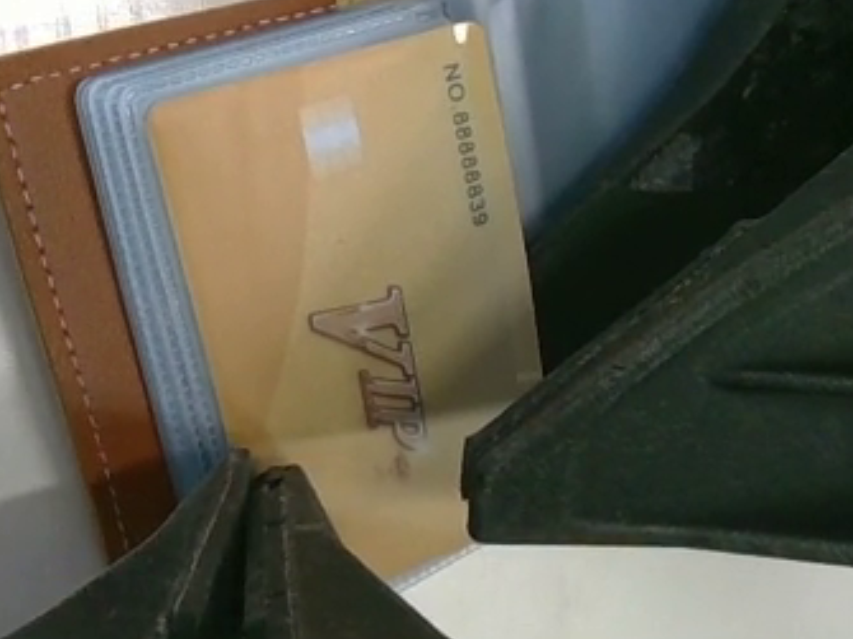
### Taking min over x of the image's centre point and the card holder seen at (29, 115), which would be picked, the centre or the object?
The object.

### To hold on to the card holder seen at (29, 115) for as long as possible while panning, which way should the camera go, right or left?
Left.

